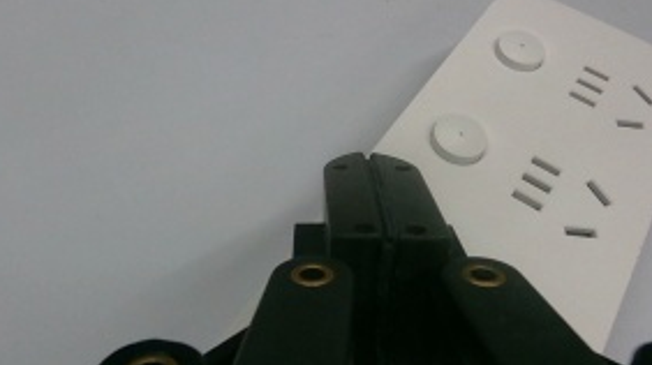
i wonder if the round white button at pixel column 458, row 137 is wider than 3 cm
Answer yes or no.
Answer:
no
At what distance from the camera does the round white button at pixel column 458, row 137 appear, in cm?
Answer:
Around 13.2 cm.
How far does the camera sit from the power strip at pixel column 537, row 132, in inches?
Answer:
It's roughly 5.4 in from the lens.
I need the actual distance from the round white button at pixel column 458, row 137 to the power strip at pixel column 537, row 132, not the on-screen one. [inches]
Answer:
Close to 0.9 in.
